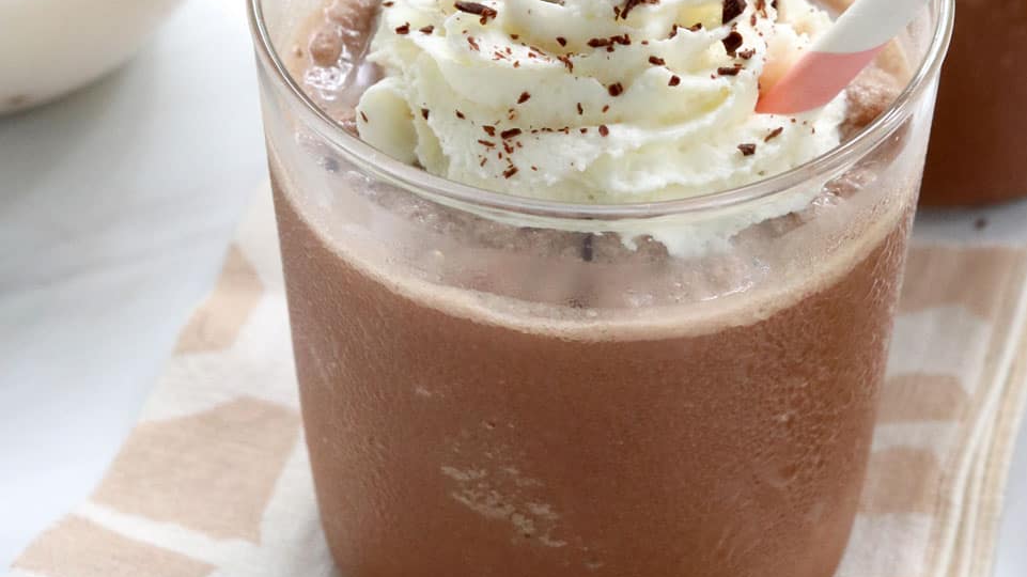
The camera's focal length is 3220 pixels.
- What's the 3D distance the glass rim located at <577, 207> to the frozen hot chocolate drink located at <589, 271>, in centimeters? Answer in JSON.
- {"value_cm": 1.4}
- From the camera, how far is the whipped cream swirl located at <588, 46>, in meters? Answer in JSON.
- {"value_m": 0.393}
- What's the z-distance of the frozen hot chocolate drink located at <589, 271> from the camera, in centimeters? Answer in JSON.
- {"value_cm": 38.5}
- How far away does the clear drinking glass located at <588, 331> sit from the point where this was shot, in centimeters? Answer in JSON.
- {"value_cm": 38.7}
